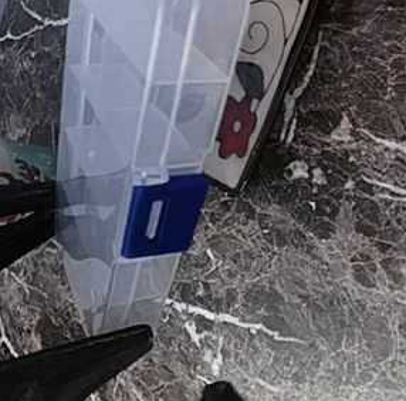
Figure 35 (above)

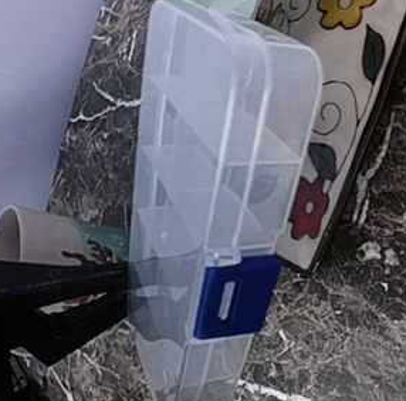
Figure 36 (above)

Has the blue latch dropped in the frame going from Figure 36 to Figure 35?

no

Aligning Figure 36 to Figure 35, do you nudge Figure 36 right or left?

left

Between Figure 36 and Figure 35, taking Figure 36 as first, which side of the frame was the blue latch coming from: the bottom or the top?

the bottom

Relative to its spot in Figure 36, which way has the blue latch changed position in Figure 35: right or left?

left

